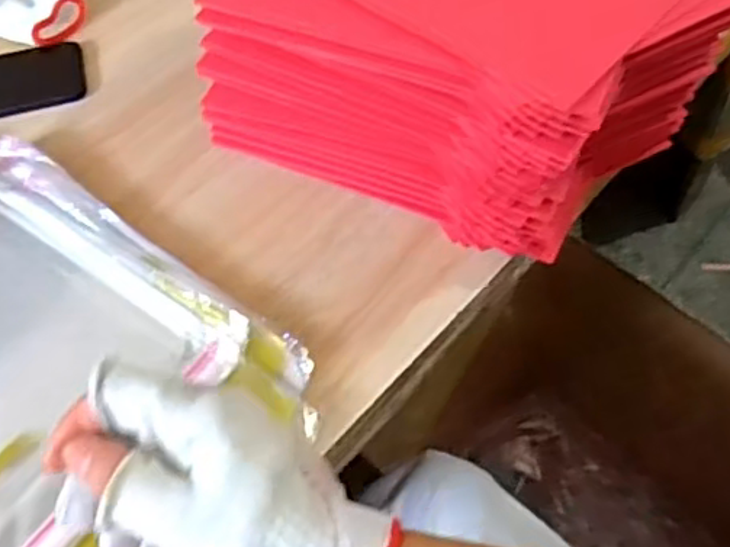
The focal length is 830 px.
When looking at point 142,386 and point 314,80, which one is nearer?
point 142,386

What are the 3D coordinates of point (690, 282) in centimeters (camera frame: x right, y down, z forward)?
(63.3, 1.6, 159.9)

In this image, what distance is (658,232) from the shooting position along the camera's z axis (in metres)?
1.647

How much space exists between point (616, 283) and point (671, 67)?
503mm

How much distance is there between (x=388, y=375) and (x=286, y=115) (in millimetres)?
217

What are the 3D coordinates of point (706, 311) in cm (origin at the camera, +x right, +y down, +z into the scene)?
(64.5, 7.0, 155.8)

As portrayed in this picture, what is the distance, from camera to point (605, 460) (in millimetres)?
1284

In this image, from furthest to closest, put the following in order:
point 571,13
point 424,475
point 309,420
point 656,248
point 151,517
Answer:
point 656,248
point 424,475
point 571,13
point 309,420
point 151,517

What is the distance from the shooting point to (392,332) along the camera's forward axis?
0.586 metres

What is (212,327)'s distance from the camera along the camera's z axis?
0.569m

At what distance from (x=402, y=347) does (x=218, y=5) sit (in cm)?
27.5

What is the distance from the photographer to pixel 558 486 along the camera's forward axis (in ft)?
4.292

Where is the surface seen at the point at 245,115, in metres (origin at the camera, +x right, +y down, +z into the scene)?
(-0.093, -0.126, 0.651)

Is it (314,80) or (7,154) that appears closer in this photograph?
(314,80)

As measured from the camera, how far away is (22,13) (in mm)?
770

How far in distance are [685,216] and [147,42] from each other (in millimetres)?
1221

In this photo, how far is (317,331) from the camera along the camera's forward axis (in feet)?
1.905

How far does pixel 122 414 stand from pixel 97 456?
0.018 metres

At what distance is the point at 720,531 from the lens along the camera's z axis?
1169mm

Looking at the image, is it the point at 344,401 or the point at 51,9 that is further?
the point at 51,9

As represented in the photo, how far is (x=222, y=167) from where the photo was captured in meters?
0.667

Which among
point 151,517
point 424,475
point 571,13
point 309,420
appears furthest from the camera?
point 424,475

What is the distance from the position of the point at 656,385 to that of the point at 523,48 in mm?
682
